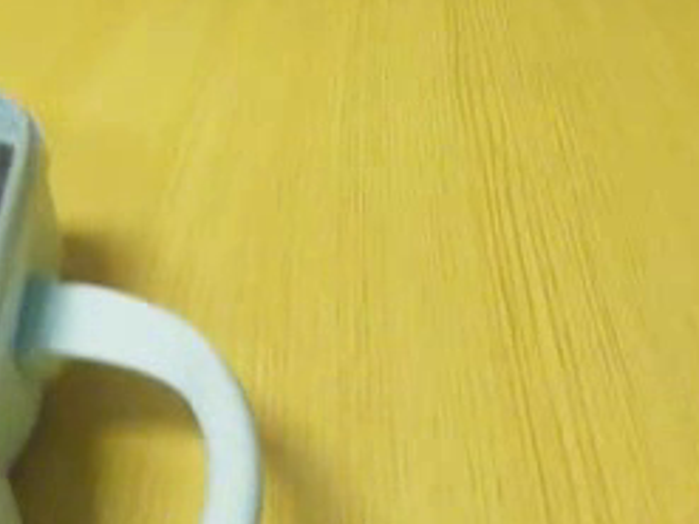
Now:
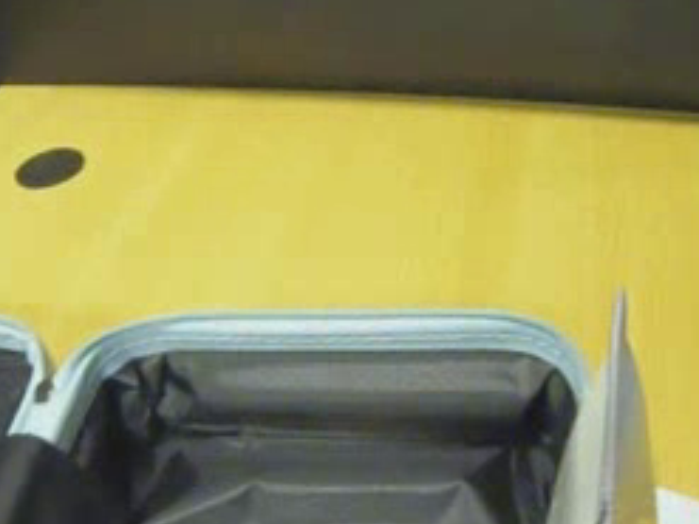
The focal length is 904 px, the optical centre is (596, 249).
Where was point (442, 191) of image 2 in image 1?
[45, 36]
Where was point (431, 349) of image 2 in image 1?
out of view
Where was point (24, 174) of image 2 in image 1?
out of view
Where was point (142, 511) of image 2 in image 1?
out of view
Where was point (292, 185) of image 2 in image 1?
out of view
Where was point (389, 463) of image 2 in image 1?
out of view
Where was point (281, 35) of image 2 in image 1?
out of view
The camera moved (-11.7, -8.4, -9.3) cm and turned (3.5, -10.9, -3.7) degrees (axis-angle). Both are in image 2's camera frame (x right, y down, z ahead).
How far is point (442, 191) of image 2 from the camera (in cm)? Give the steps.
In image 1: (45, 36)
Lens distortion: too large to triangulate
Estimated depth ≈ 59.0 cm
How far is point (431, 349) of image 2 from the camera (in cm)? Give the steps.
In image 1: out of view, so can't triangulate
Estimated depth ≈ 36.9 cm
